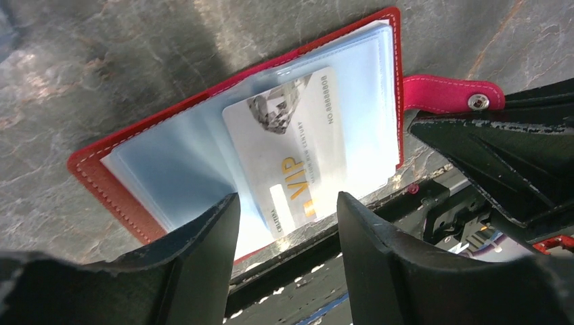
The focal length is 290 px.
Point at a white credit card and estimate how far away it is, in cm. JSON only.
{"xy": [283, 123], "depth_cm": 13.6}
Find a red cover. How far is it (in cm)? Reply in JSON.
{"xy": [89, 169], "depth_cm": 11.5}
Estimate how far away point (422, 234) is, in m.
0.278
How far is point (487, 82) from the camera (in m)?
0.145
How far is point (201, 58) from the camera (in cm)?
11.6
